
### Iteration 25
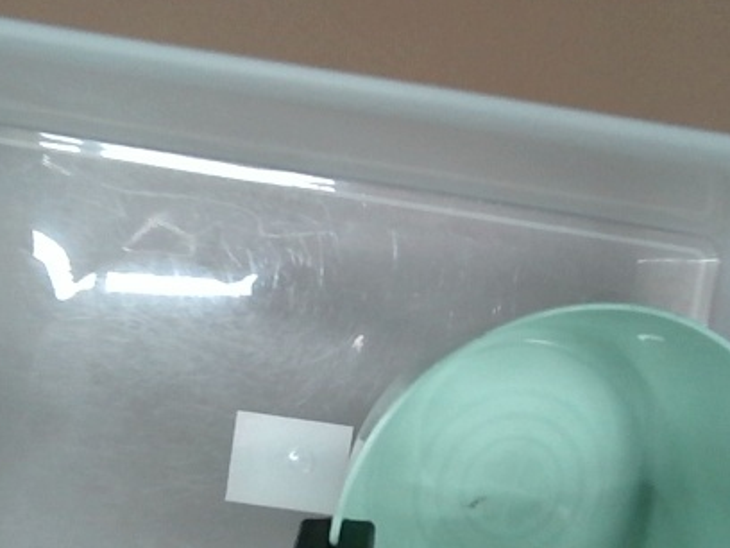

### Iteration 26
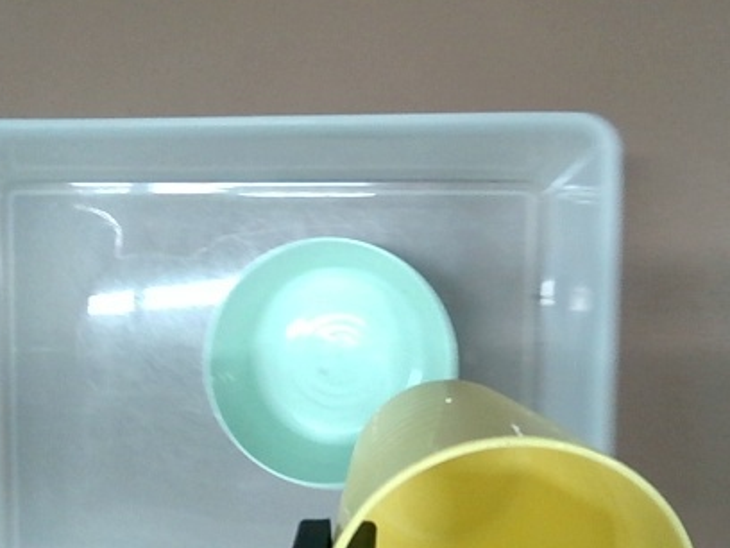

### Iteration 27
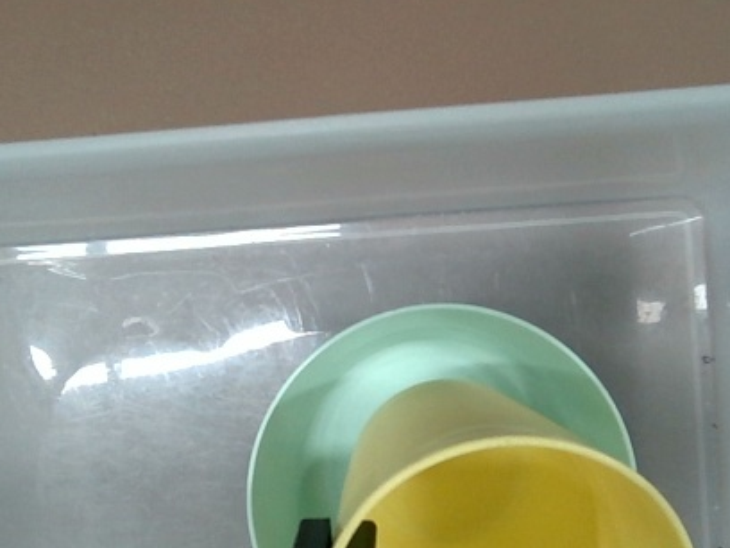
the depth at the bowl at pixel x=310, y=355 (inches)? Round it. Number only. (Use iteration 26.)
15
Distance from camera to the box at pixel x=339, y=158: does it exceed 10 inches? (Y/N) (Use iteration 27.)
N.
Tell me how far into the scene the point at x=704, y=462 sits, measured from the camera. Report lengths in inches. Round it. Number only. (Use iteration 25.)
7
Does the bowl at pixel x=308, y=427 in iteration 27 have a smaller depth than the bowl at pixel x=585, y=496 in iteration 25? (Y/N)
N.
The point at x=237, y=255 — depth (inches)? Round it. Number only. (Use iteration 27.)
10
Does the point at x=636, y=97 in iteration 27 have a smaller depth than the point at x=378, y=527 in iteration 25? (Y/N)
Y.
